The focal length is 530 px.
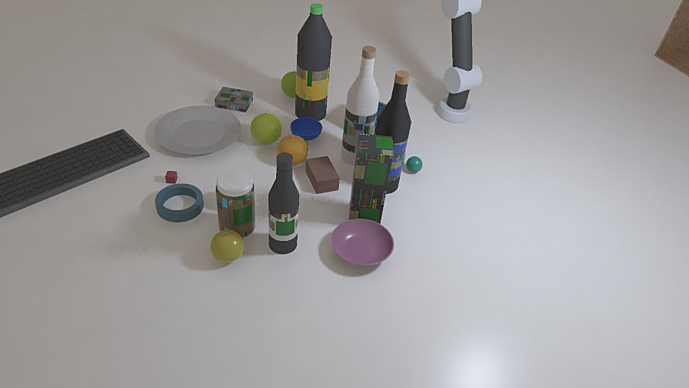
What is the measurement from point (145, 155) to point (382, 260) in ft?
2.098

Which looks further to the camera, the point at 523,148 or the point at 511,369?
the point at 523,148

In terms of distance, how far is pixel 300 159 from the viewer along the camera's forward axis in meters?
1.301

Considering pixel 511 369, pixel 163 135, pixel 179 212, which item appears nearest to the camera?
pixel 511 369

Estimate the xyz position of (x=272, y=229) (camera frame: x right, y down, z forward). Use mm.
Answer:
(-144, 70, 1071)

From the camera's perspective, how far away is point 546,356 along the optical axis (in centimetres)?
98.3

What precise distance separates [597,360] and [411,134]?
2.430ft

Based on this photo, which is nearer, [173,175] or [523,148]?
[173,175]

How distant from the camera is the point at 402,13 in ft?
6.908

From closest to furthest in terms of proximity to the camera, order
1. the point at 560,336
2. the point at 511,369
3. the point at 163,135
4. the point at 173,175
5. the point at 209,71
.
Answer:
1. the point at 511,369
2. the point at 560,336
3. the point at 173,175
4. the point at 163,135
5. the point at 209,71

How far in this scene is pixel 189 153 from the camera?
1302 millimetres

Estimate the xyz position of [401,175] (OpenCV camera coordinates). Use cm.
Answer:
(14.4, -4.7, 134.3)

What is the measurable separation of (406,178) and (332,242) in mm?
322

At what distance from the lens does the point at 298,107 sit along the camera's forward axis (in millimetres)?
1469

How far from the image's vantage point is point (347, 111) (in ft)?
4.178

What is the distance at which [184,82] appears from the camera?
1.577 metres

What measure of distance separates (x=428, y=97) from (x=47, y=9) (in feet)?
4.432

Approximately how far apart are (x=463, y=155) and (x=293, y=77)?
0.525 m

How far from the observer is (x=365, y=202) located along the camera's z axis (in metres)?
1.142

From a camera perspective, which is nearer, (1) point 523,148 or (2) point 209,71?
(1) point 523,148

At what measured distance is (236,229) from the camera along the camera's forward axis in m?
1.105

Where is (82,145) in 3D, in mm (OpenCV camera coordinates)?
(-633, -118, 1292)

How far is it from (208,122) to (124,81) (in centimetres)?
33.1
